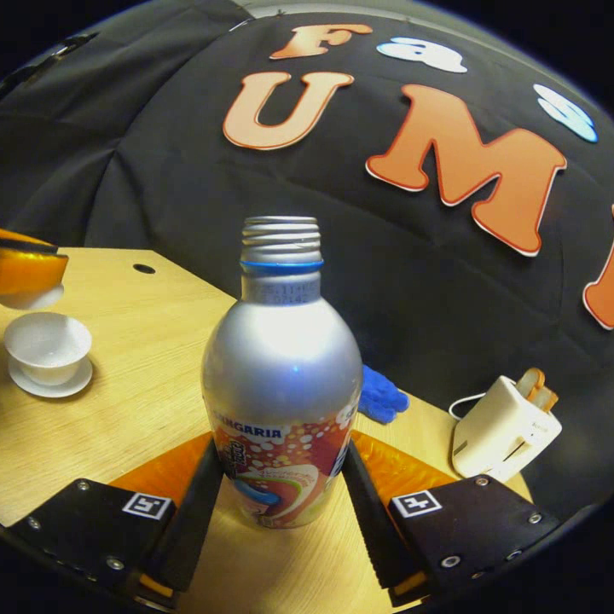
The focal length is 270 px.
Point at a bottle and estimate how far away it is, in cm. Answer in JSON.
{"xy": [281, 369], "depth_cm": 8.0}
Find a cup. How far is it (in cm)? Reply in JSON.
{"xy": [43, 335], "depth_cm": 18.3}
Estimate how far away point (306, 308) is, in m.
0.089
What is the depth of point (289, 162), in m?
0.462
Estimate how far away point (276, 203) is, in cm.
50.3
